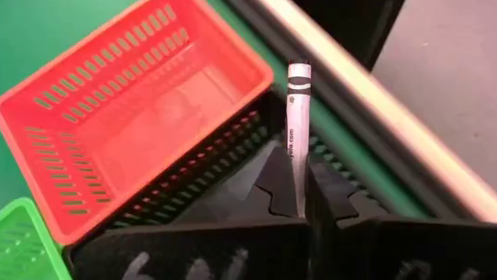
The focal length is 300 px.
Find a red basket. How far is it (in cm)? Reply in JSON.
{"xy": [111, 113], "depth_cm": 24.5}
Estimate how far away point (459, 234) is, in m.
0.036
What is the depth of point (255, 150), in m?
0.221
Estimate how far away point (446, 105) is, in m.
1.032
